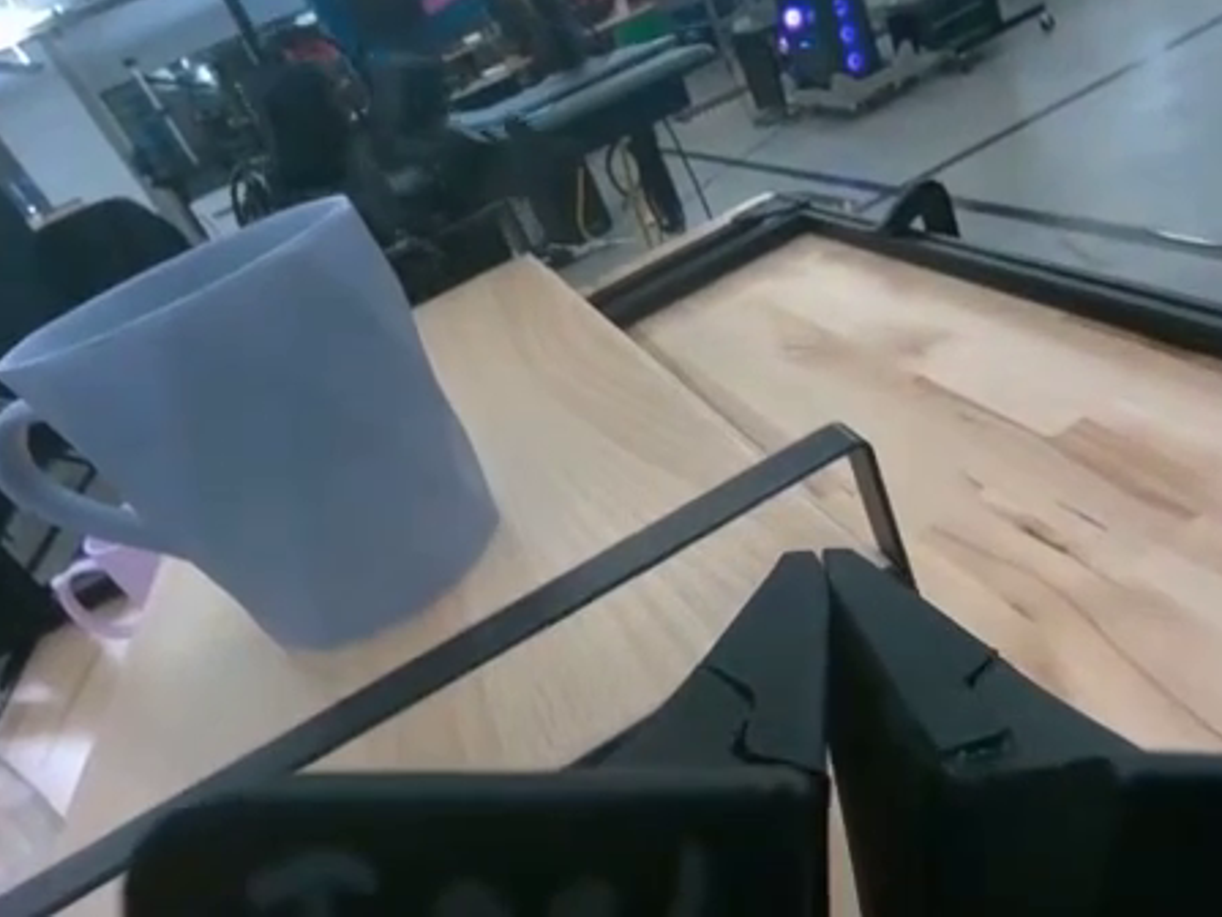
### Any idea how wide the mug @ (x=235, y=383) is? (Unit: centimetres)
about 9.7 cm

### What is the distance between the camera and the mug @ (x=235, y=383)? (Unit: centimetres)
about 18.8 cm

